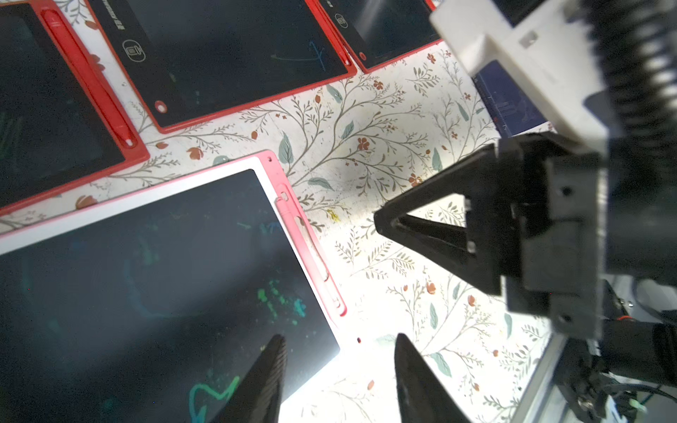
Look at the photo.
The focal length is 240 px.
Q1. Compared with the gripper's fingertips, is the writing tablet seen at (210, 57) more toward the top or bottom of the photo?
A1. top

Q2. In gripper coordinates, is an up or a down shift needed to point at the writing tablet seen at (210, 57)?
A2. up

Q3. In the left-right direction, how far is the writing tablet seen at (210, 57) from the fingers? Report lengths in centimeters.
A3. left 12 cm

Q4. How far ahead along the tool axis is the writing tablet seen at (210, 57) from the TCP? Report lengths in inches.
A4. about 8 in

